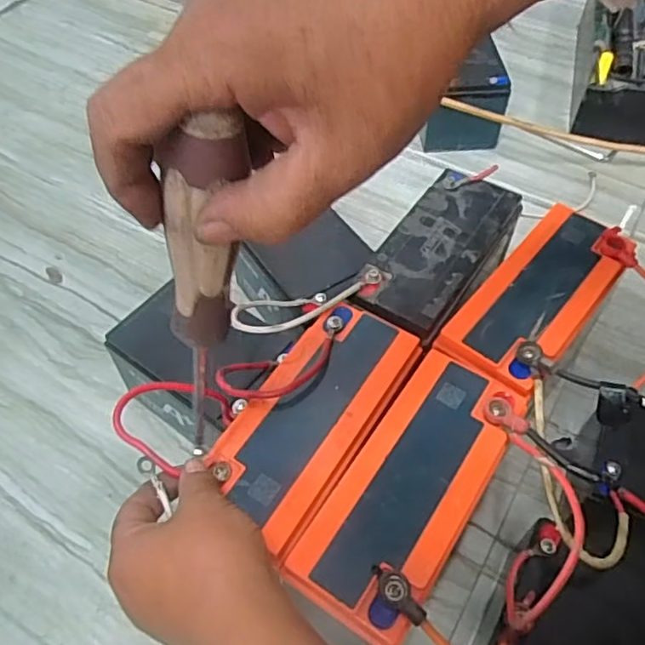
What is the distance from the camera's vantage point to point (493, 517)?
54.4cm

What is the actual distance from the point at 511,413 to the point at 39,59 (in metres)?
0.969

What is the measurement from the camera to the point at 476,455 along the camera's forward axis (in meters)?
0.392

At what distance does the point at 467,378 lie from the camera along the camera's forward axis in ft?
1.390

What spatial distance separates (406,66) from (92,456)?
501 millimetres

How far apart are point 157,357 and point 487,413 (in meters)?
0.295

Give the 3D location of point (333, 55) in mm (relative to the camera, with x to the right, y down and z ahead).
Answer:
(3, -81, 185)

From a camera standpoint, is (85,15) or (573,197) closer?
(573,197)

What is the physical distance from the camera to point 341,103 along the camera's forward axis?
19.0 centimetres

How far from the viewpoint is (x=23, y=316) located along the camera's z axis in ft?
2.228

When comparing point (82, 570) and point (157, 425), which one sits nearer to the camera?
point (82, 570)

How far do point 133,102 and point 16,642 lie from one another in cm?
47.6

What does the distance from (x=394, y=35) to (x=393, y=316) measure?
0.282 m

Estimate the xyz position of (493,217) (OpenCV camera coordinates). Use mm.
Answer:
(146, -89, 520)

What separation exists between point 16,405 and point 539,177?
690 mm

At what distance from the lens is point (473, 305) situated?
46.0cm

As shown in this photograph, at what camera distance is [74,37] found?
103.4 centimetres

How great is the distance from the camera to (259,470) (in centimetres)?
38.4

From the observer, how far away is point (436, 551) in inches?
13.94

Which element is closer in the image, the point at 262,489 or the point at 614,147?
the point at 262,489

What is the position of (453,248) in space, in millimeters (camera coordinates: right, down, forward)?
(107, -60, 495)

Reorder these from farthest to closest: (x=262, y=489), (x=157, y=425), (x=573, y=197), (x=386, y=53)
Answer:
(x=573, y=197), (x=157, y=425), (x=262, y=489), (x=386, y=53)

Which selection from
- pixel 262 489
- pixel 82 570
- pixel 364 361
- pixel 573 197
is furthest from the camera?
pixel 573 197
